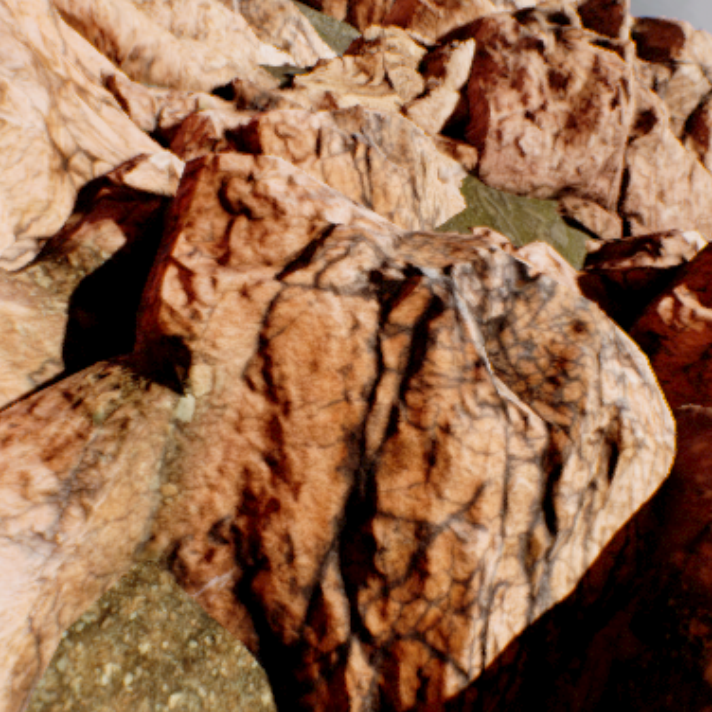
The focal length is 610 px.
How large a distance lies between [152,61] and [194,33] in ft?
11.5

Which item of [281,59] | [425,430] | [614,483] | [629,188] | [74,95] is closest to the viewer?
[425,430]

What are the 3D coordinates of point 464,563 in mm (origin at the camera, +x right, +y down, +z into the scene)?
(1801, 3418, 9841)

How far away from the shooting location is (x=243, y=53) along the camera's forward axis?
2366cm

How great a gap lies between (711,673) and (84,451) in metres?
11.0

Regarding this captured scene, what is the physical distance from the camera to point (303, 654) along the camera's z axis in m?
9.78

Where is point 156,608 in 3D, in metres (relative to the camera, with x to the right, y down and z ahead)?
(-3.20, 4.07, 9.73)

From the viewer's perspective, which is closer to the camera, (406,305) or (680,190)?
(406,305)

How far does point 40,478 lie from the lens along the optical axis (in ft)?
29.1

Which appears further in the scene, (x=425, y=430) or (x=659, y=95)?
(x=659, y=95)

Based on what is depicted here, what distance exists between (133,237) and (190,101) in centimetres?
799

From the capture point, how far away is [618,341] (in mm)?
12317

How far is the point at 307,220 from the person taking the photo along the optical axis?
39.5ft

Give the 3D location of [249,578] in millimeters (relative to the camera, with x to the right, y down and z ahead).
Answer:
(-1779, 3738, 10115)

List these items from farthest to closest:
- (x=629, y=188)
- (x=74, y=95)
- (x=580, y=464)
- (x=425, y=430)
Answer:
(x=629, y=188), (x=74, y=95), (x=580, y=464), (x=425, y=430)

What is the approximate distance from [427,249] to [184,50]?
13.4 m

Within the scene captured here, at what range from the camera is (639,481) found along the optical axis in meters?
12.2

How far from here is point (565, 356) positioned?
1157 centimetres

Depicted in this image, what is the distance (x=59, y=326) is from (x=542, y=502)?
376 inches

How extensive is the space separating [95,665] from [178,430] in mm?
3666

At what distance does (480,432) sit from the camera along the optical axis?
407 inches

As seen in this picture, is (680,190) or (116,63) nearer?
(116,63)

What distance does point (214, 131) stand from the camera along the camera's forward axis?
57.2 ft
